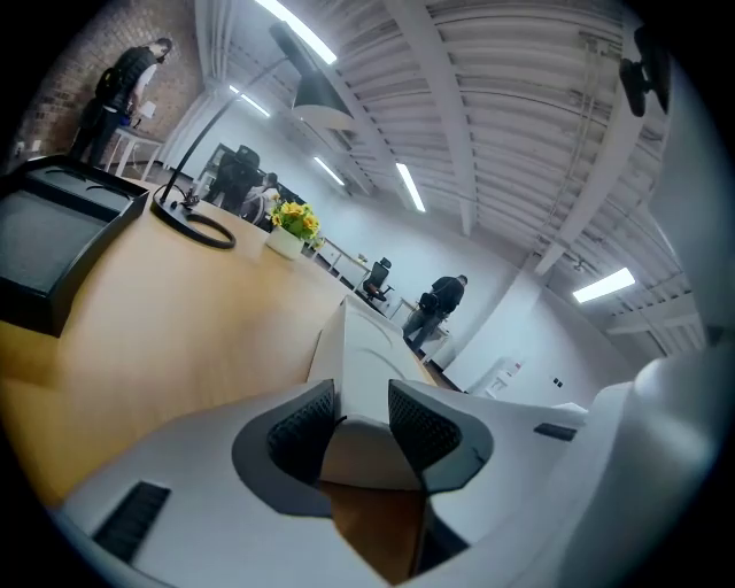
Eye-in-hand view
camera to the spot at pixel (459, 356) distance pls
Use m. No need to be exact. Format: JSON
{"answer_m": 2.83}
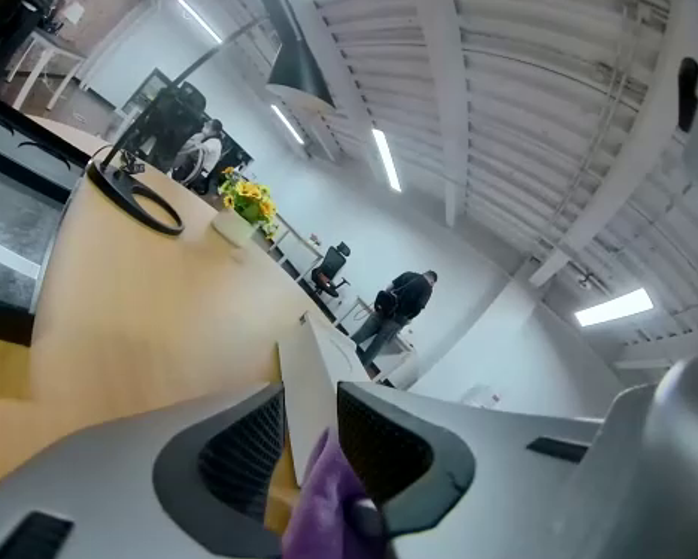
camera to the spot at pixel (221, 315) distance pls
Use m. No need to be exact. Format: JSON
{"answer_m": 0.30}
